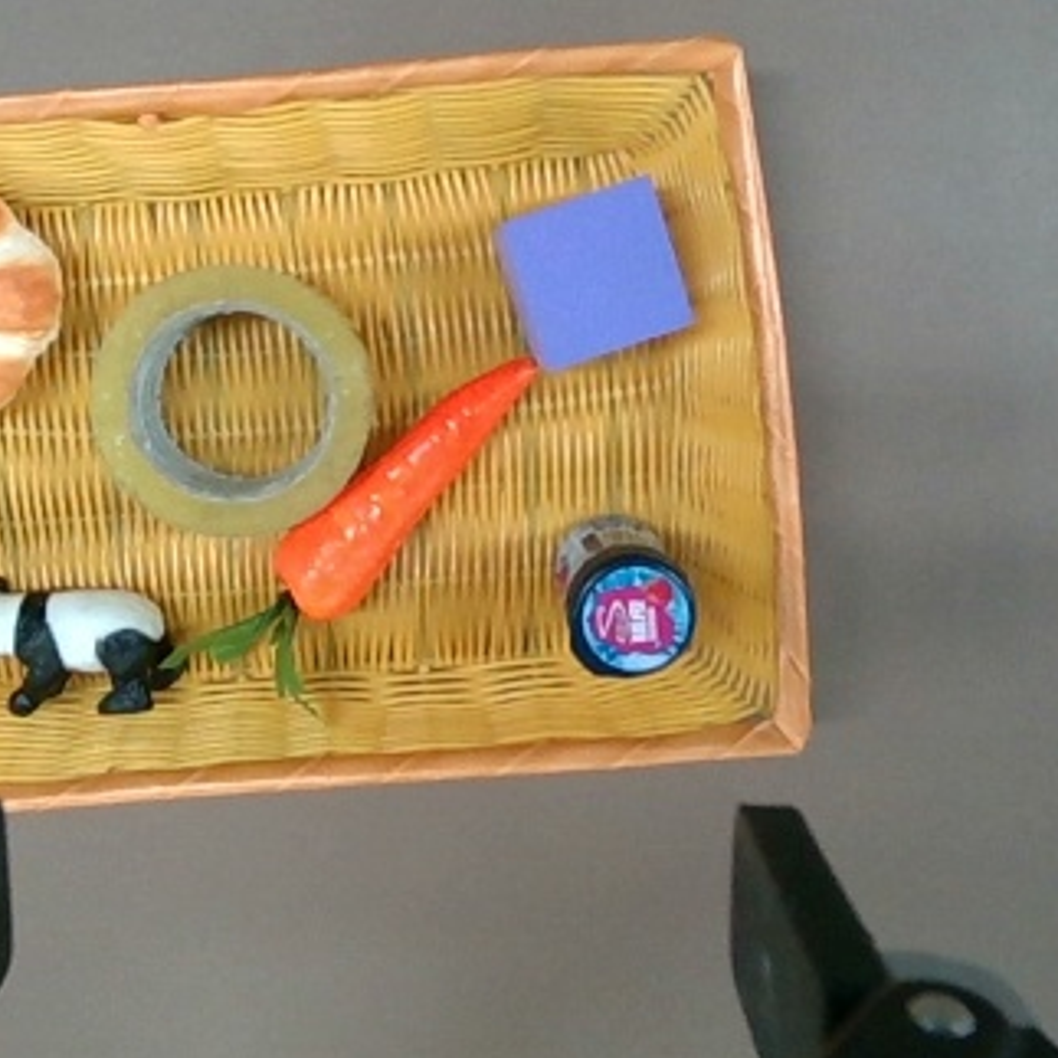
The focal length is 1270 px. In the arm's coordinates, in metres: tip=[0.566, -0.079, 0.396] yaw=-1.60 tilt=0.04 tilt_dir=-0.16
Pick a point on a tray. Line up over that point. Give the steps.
Tray: at (273, 83)
Spot straight below the gripper: (422, 510)
Gap right in the image ≈ -0.054 m
Gap up in the image ≈ 0.169 m
Image right, in the arm's axes = (cos(yaw), sin(yaw)) = (cos(-1.60), sin(-1.60)) = (-0.029, -1.000)
Image up, in the arm's axes = (-sin(yaw), cos(yaw)) = (1.000, -0.029)
Move = gap right · image right + gap up · image up = -0.054 · (-0.029, -1.000) + 0.169 · (1.000, -0.029) = (0.171, 0.049) m
Target = tip + move = (0.566, -0.079) + (0.171, 0.049) = (0.737, -0.030) m
Length of the move = √(0.171² + 0.049²) = 0.178 m
Lined up already (within 0.02 m)? 0.178 ≥ 0.02, so no
